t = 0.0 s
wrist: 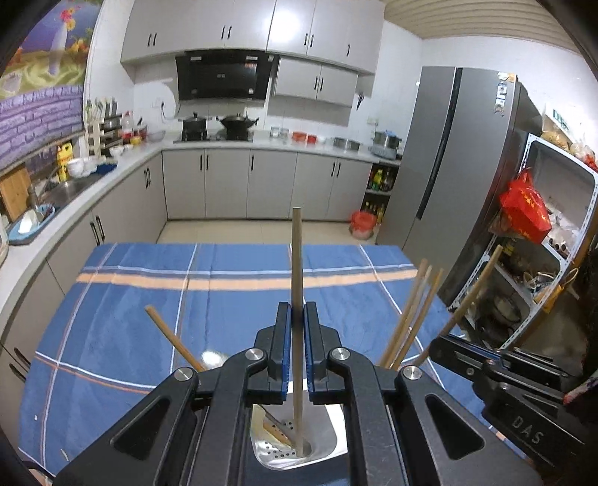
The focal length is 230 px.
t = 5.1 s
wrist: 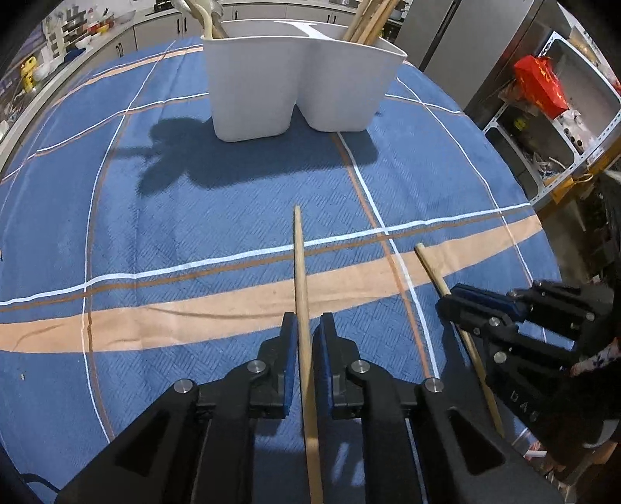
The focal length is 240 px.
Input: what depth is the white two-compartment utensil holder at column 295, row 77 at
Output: roughly 0.13 m
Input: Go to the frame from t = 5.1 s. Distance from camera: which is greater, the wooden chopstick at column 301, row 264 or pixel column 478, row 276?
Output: pixel column 478, row 276
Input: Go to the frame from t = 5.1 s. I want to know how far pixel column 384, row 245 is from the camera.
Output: roughly 0.16 m
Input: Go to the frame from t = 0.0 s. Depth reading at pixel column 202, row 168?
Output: roughly 1.76 m
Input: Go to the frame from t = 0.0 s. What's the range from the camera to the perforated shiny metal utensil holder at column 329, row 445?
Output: roughly 0.15 m
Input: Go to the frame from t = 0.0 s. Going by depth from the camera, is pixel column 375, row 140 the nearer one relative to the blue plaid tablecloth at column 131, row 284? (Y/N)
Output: N
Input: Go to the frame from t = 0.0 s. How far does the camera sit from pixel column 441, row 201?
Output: roughly 1.32 m
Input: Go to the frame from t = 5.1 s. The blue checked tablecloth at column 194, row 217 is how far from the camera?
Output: roughly 0.14 m
